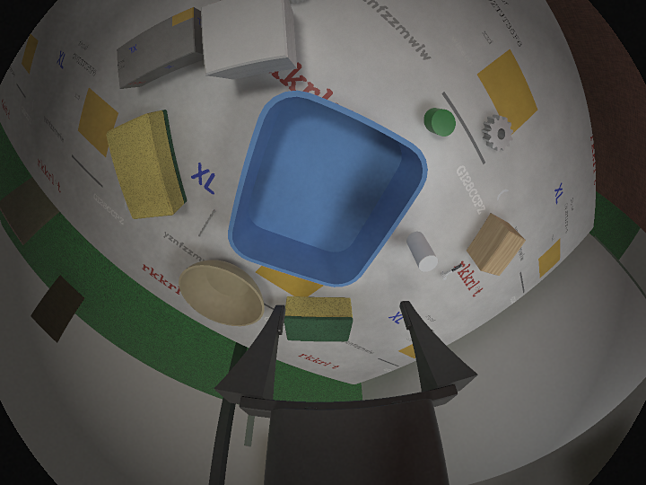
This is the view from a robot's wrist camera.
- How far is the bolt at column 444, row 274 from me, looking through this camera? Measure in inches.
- About 11 in
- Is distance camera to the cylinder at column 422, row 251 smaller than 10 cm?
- No
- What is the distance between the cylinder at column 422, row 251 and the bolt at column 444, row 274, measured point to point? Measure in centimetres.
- About 9 cm
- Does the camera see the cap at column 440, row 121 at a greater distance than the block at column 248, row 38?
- Yes
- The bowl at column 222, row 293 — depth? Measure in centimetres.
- About 30 cm
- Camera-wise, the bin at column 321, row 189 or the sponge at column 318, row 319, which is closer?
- The bin
